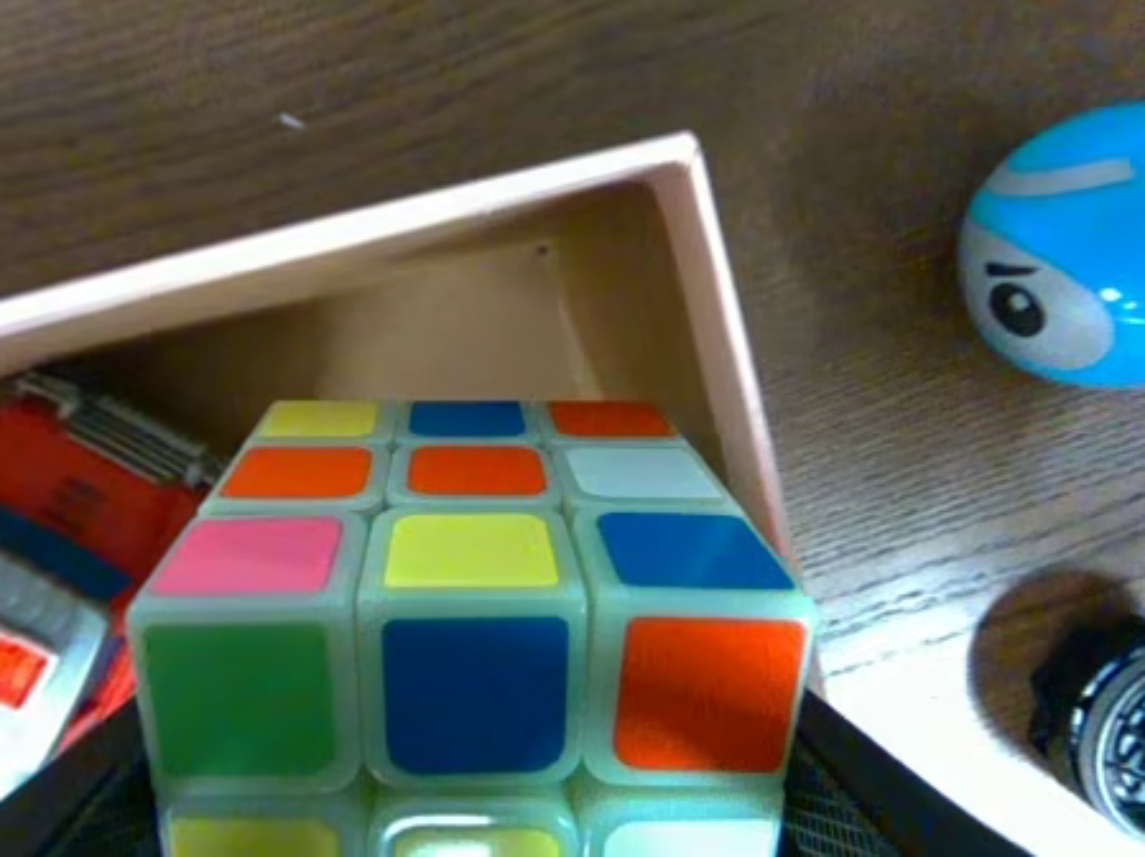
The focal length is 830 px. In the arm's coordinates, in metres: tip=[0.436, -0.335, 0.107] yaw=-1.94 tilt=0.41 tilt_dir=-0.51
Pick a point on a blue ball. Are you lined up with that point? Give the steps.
Blue ball: at (1125, 241)
Going straight down, the gripper lands at: (471, 698)
Gap right in the picture ~ 0.130 m
Gap up in the picture ~ 0.064 m
Picture right, in the arm's axes = (cos(yaw), sin(yaw)) = (cos(-1.94), sin(-1.94)) = (-0.361, -0.933)
Picture up, in the arm's axes = (-sin(yaw), cos(yaw)) = (0.933, -0.361)
Move = gap right * picture right + gap up * picture up = 0.130 * (-0.361, -0.933) + 0.064 * (0.933, -0.361) = (0.013, -0.144) m
Goal = tip + move = (0.436, -0.335) + (0.013, -0.144) = (0.449, -0.479) m
Distance to move = sqrt(0.013**2 + (-0.144)**2) = 0.145 m
Lined up (within 0.02 m)? 0.145 >= 0.02, so no
